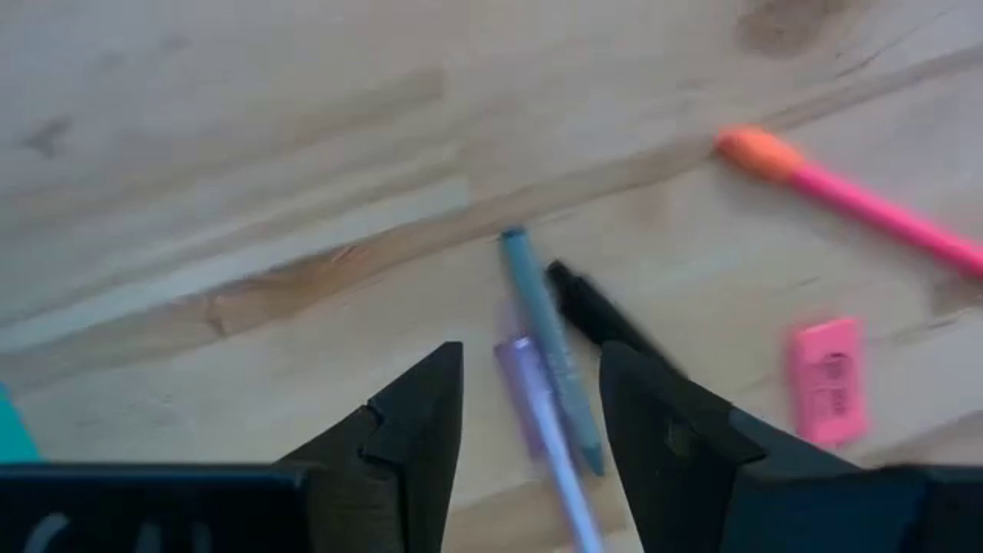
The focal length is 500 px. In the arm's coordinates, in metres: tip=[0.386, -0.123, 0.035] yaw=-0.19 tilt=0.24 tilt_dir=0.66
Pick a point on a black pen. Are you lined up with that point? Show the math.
Black pen: pixel (592, 314)
Spot straight below the gripper: (504, 317)
Gap right in the image ≈ 0.027 m
Gap up in the image ≈ 0.001 m
Image right, in the arm's axes = (cos(yaw), sin(yaw)) = (cos(-0.19), sin(-0.19)) = (0.982, -0.189)
Image up, in the arm's axes = (-sin(yaw), cos(yaw)) = (0.189, 0.982)
Move = gap right × image right + gap up × image up = 0.027 × (0.982, -0.189) + 0.001 × (0.189, 0.982) = (0.027, -0.004) m
Goal = tip + move = (0.386, -0.123) + (0.027, -0.004) = (0.413, -0.127) m
Distance to move = √(0.027² + (-0.004)²) = 0.027 m
Lined up (within 0.02 m)? 0.027 ≥ 0.02, so no
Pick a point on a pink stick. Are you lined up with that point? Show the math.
Pink stick: pixel (810, 177)
Spot straight below the gripper: (504, 317)
Gap right in the image ≈ 0.097 m
Gap up in the image ≈ 0.043 m
Image right, in the arm's axes = (cos(yaw), sin(yaw)) = (cos(-0.19), sin(-0.19)) = (0.982, -0.189)
Image up, in the arm's axes = (-sin(yaw), cos(yaw)) = (0.189, 0.982)
Move = gap right × image right + gap up × image up = 0.097 × (0.982, -0.189) + 0.043 × (0.189, 0.982) = (0.103, 0.024) m
Goal = tip + move = (0.386, -0.123) + (0.103, 0.024) = (0.489, -0.099) m
Distance to move = √(0.103² + 0.024²) = 0.106 m
Lined up (within 0.02 m)? 0.106 ≥ 0.02, so no
